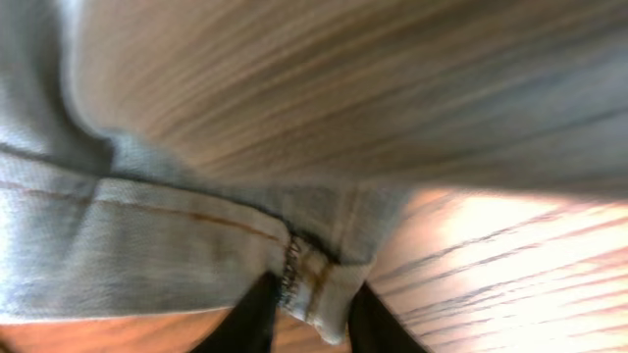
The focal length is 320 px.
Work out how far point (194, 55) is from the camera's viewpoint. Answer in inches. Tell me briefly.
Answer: Point (194, 55) sits about 2.8 inches away.
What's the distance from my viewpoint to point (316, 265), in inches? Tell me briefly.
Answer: The depth is 3.4 inches.
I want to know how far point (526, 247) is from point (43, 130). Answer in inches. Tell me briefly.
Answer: Around 5.3 inches, point to point.
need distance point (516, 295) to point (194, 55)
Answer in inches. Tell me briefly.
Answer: 4.1 inches
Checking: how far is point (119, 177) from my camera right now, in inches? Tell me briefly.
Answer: Roughly 3.6 inches from the viewpoint.
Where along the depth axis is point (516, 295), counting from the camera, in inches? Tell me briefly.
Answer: Approximately 3.4 inches.
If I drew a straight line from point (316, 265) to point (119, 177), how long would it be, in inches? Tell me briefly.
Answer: Close to 2.5 inches.
